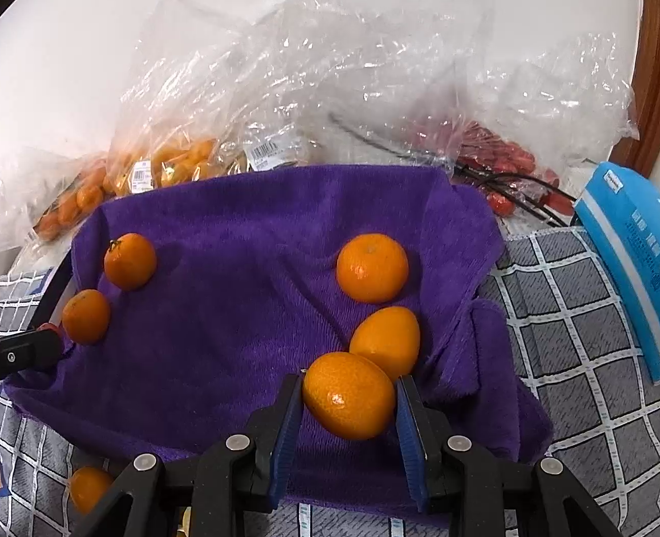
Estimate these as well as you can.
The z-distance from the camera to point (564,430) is 4in.
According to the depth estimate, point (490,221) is 7in from the camera.
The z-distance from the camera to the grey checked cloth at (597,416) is 4in.
